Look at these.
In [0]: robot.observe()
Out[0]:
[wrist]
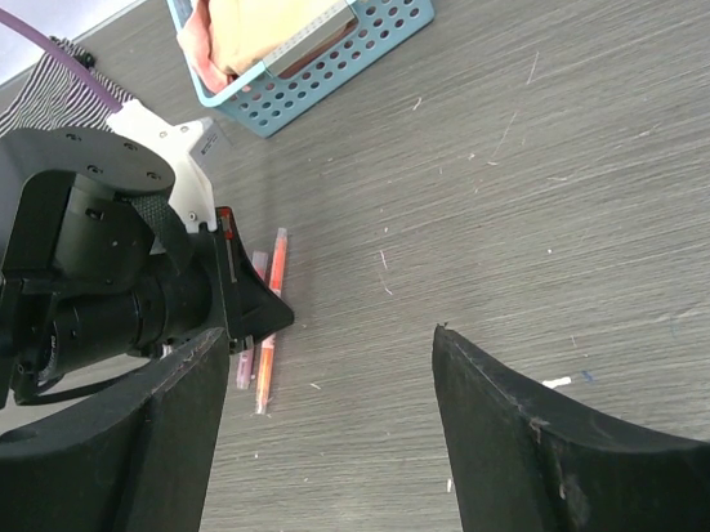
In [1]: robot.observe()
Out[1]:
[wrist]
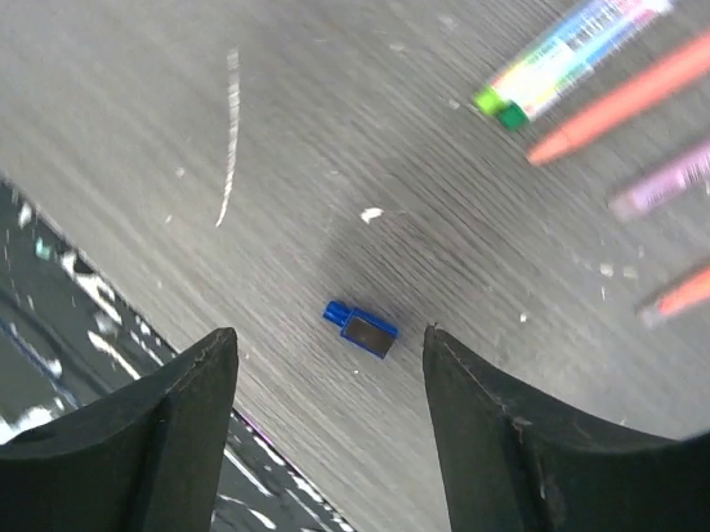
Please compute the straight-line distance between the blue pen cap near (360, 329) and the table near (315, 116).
Approximately 9.6 cm.
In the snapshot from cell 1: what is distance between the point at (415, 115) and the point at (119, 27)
Approximately 14.7 cm.
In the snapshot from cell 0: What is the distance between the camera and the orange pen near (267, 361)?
Approximately 41.1 cm.
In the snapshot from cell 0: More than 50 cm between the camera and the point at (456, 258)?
No.
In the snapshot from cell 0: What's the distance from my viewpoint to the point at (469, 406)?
Approximately 11.0 cm.
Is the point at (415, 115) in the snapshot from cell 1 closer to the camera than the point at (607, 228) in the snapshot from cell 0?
Yes.
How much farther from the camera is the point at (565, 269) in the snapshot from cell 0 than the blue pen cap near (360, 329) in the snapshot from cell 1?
12.6 cm.
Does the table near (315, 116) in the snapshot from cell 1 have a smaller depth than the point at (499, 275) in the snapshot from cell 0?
Yes.
